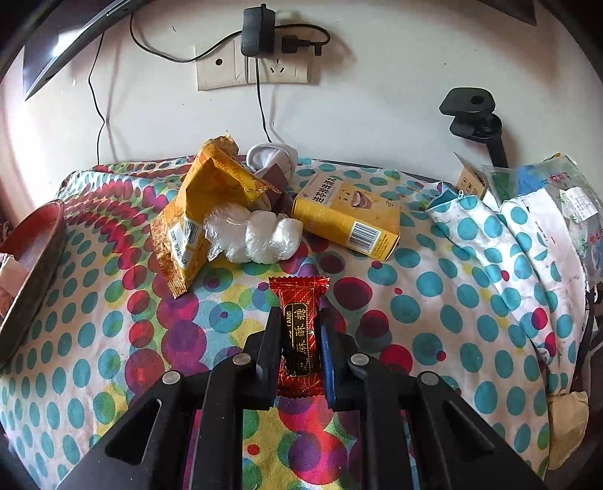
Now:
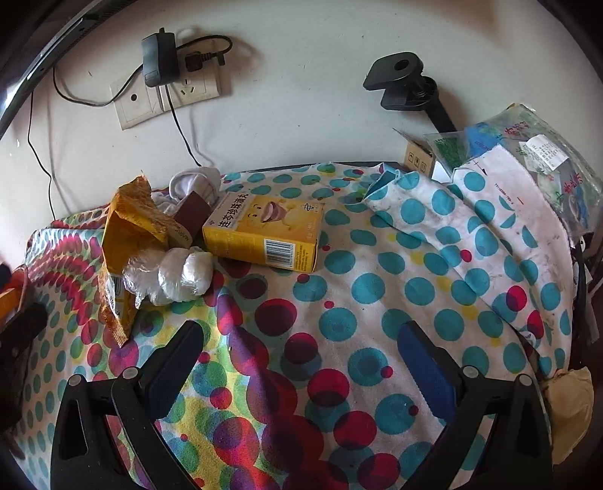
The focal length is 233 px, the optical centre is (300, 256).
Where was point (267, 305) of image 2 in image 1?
[344, 282]
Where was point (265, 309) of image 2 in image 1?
[343, 285]
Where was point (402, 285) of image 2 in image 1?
[455, 288]
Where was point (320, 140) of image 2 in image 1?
[389, 147]
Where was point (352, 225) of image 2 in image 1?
[416, 229]
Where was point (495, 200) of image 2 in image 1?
[533, 235]
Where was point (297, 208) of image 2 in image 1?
[380, 202]
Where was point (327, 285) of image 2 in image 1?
[397, 275]
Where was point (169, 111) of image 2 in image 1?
[253, 84]
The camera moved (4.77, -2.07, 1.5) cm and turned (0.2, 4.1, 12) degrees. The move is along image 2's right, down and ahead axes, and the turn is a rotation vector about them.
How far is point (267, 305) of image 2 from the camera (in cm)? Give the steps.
Same point in image 1: (344, 282)
Lens distortion: small
Corrected for the turn = (344, 282) rotated by (-0.2, -4.1, -12) degrees = (332, 275)
Disparity in x = 332 - 267 = 65 px
Pixels from centre = 332 - 300 = 32 px
Depth = (focal length * move right - pixels from centre * move ahead) / disparity = (233 * 4.77 - 32 * 1.5) / 65 = (1111.41 - 48) / 65 = 1063.41 / 65 = 16.4 cm
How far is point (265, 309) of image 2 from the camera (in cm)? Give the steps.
Same point in image 1: (343, 285)
Lens distortion: small
Corrected for the turn = (343, 285) rotated by (-0.2, -4.1, -12) degrees = (331, 278)
Disparity in x = 331 - 265 = 66 px
Pixels from centre = 331 - 300 = 31 px
Depth = (focal length * move right - pixels from centre * move ahead) / disparity = (233 * 4.77 - 31 * 1.5) / 66 = (1111.41 - 46.5) / 66 = 1064.91 / 66 = 16.1 cm
